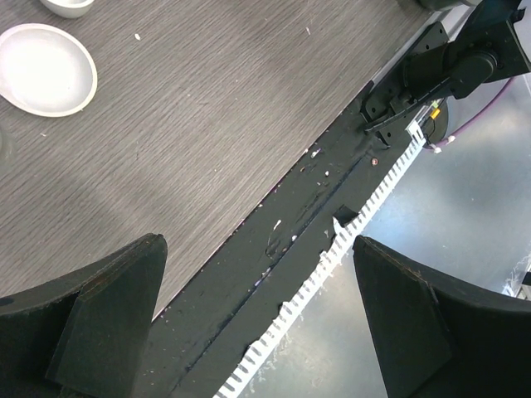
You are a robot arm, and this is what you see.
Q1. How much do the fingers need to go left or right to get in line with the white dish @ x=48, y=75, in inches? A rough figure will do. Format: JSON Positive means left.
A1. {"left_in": 6}

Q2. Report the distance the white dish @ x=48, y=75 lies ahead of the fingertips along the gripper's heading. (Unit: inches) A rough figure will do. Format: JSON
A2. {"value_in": 6}

